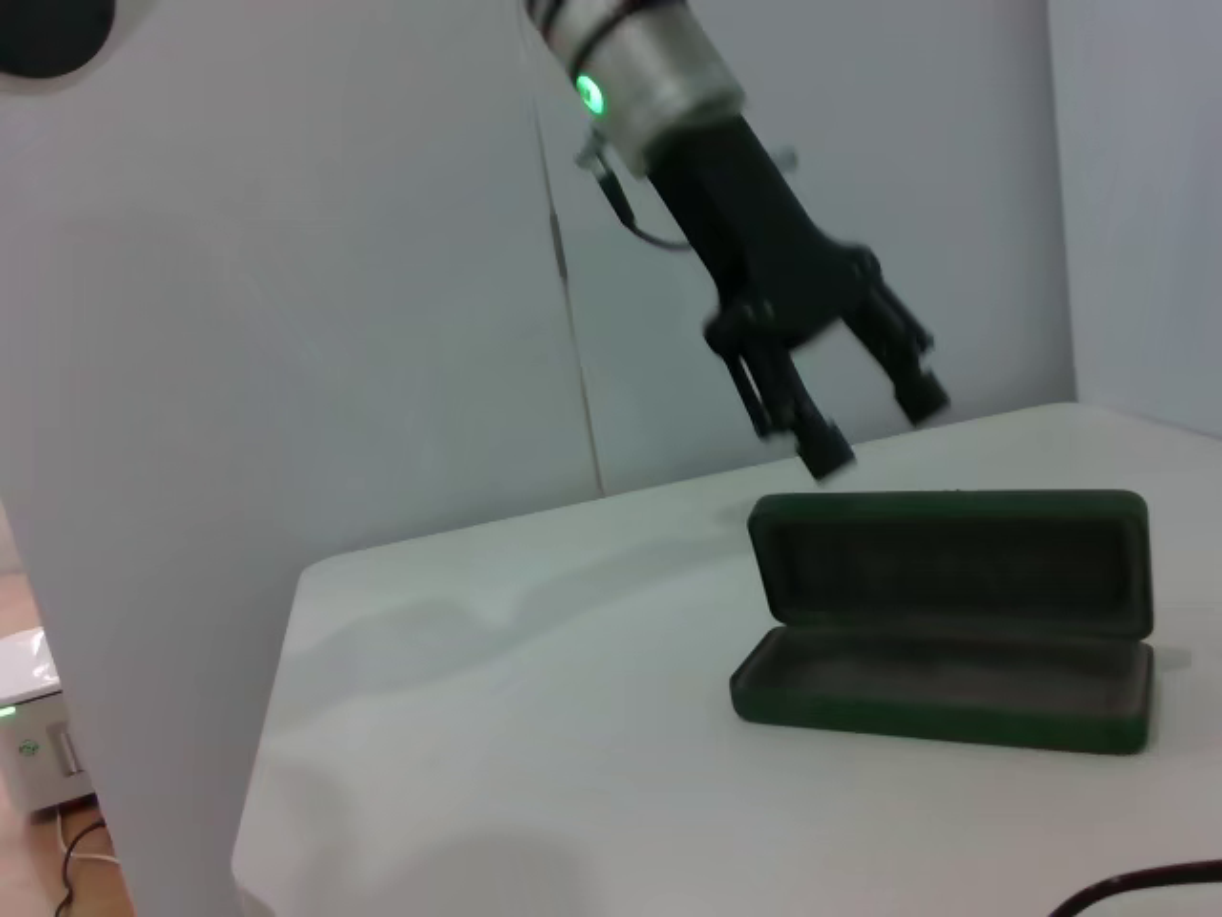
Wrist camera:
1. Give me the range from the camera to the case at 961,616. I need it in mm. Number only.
516
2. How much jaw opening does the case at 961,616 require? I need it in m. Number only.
0.104
